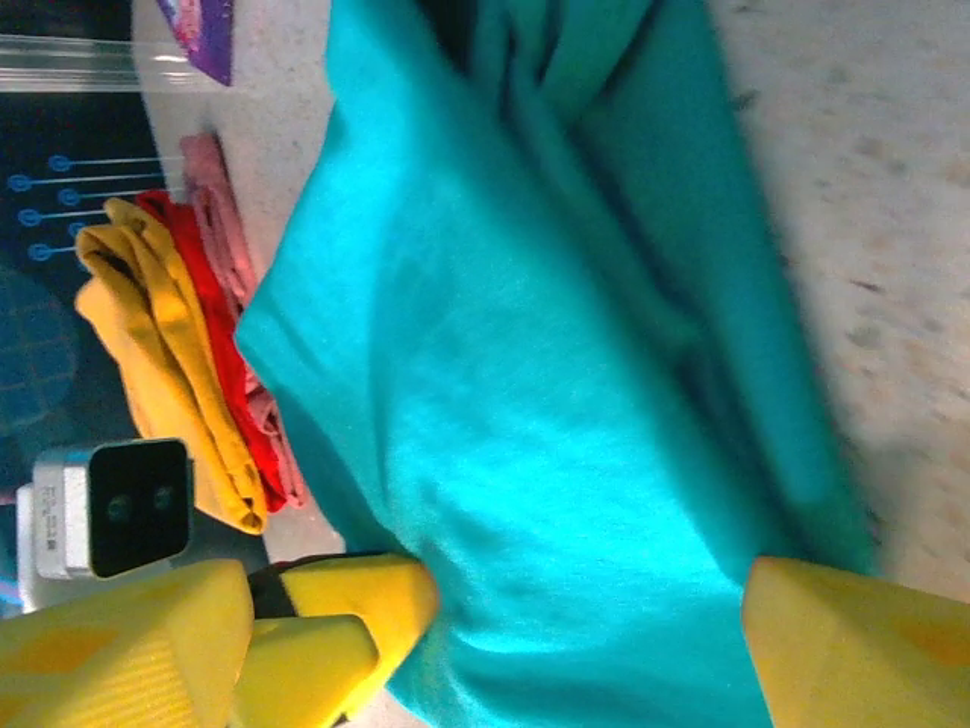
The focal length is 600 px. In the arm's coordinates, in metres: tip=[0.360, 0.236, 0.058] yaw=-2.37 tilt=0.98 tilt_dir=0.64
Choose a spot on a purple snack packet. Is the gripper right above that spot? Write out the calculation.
Purple snack packet: at (190, 29)
Where the gripper would land: (633, 525)
Gap right in the picture ≈ -0.309 m
Gap up in the picture ≈ 0.129 m
Picture right, in the arm's axes = (cos(yaw), sin(yaw)) = (cos(-2.37), sin(-2.37)) = (-0.717, -0.697)
Picture up, in the arm's axes = (-sin(yaw), cos(yaw)) = (0.697, -0.717)
Move = gap right × picture right + gap up × picture up = -0.309 × (-0.717, -0.697) + 0.129 × (0.697, -0.717) = (0.311, 0.123) m
Goal = tip + move = (0.360, 0.236) + (0.311, 0.123) = (0.671, 0.359) m
Distance to move = √(0.311² + 0.123²) = 0.334 m
Lined up (within 0.02 m)? 0.334 ≥ 0.02, so no
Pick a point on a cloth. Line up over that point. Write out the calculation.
Cloth: at (140, 304)
Where the gripper would land: (633, 525)
Gap right in the picture ≈ -0.335 m
Gap up in the picture ≈ -0.015 m, ignoring height (the point only appears above the landing spot because of the viewpoint)
Picture right, in the arm's axes = (cos(yaw), sin(yaw)) = (cos(-2.37), sin(-2.37)) = (-0.717, -0.697)
Picture up, in the arm's axes = (-sin(yaw), cos(yaw)) = (0.697, -0.717)
Move = gap right × picture right + gap up × picture up = -0.335 × (-0.717, -0.697) + (-0.015) × (0.697, -0.717) = (0.230, 0.244) m
Goal = tip + move = (0.360, 0.236) + (0.230, 0.244) = (0.590, 0.480) m
Distance to move = √(0.230² + 0.244²) = 0.335 m
Lined up already (within 0.02 m)? 0.335 ≥ 0.02, so no
